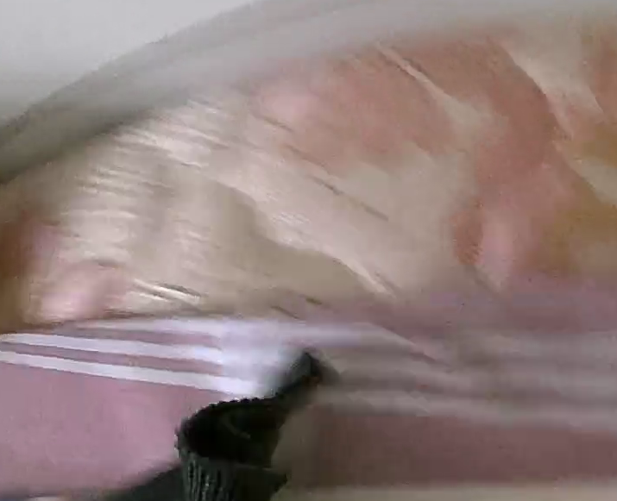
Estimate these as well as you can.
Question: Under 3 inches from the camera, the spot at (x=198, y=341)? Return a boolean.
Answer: false

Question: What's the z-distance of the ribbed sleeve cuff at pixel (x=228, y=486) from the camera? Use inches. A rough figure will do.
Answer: 3

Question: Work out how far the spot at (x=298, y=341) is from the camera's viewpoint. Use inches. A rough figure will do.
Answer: 6

